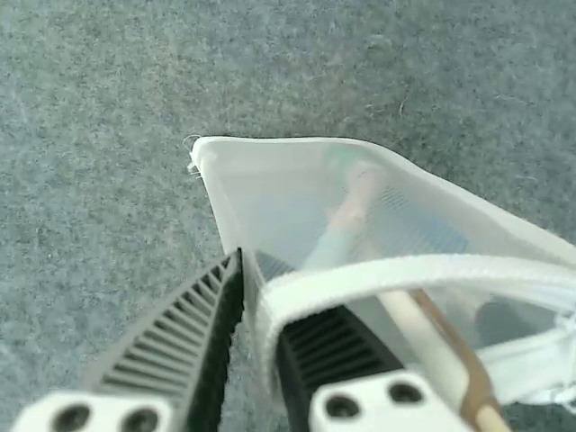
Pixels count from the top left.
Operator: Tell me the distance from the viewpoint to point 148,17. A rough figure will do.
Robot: About 27 cm.
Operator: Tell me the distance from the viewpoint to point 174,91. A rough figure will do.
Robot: About 27 cm.
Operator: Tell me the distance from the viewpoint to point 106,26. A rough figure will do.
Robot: About 27 cm.
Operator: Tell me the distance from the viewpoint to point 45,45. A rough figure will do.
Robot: About 27 cm.
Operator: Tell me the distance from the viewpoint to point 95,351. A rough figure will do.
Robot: About 27 cm.
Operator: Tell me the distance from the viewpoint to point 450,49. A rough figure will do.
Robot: About 30 cm.
